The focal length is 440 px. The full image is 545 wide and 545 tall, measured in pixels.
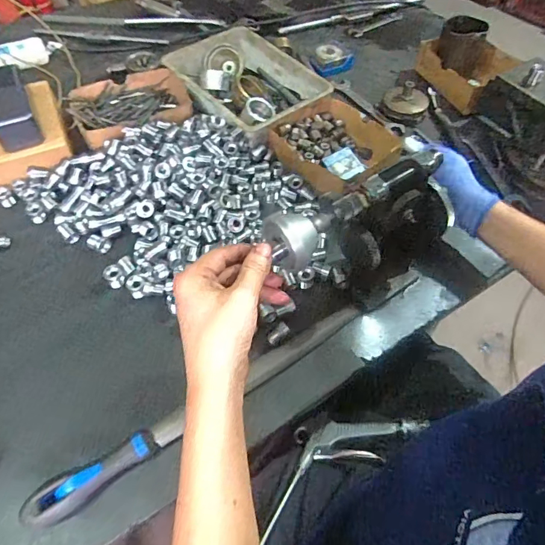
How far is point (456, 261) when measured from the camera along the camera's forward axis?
0.57m

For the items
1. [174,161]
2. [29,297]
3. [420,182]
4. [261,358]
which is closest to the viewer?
[420,182]

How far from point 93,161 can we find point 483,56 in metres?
0.68

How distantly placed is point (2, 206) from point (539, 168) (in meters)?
0.77

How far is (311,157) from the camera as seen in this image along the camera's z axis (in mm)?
653

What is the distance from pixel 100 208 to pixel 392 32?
723mm

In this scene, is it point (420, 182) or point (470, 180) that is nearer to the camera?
point (420, 182)

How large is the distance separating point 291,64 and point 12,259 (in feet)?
1.67

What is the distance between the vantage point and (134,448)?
0.42 metres

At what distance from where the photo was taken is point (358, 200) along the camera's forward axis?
15.75 inches

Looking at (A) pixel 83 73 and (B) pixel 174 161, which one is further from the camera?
(A) pixel 83 73

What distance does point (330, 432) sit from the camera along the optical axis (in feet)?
1.91

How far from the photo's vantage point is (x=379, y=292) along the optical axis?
0.54 metres

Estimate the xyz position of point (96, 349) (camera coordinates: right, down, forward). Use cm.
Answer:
(-19.3, 8.2, 50.4)

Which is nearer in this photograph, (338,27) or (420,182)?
(420,182)

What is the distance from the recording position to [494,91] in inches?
25.43

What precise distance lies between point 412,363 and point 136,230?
41.4 cm

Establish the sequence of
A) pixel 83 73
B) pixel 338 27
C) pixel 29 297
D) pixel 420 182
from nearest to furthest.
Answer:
pixel 420 182
pixel 29 297
pixel 83 73
pixel 338 27

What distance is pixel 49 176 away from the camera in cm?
61.3

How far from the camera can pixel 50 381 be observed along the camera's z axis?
1.587 feet

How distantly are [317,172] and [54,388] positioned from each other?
0.40 m

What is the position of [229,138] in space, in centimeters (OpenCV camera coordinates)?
(-6.4, -19.9, 63.9)

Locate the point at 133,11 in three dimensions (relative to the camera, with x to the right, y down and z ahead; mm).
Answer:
(-305, -574, 916)
